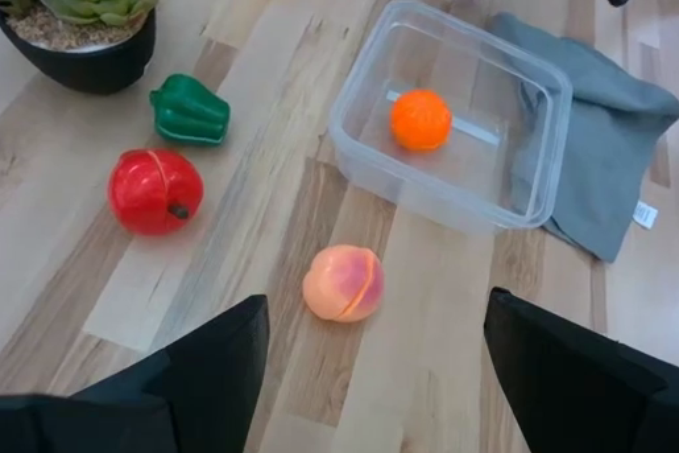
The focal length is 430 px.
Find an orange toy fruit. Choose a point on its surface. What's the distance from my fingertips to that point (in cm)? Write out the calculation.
Where the fingertips would meet: at (374, 311), depth ≈ 11.0 cm
Orange toy fruit: at (419, 115), depth ≈ 34.8 cm
Ahead = object depth - fingertip depth = 34.8 - 11.0 = 23.8 cm
Right of the fingertips ≈ 5.9 cm
Down from the fingertips ≈ -11.8 cm
Total distance = sqrt(ahead^2 + right^2 + down^2) = sqrt(23.8^2 + 5.9^2 + (-11.8)^2) = 27.2 cm
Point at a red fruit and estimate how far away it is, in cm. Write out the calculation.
Pixel: (156, 180)
Edges: (155, 149), (155, 234)
Span in the image = 234 - 149 = 85 px
Physical span ≈ 5.5 cm
Distance from the camera = focal length * physical span / span in the image = 430 * 5.5 / 85 = 27.8 cm
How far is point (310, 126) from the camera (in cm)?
36.7
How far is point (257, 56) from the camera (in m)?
0.387
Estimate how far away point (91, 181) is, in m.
0.308
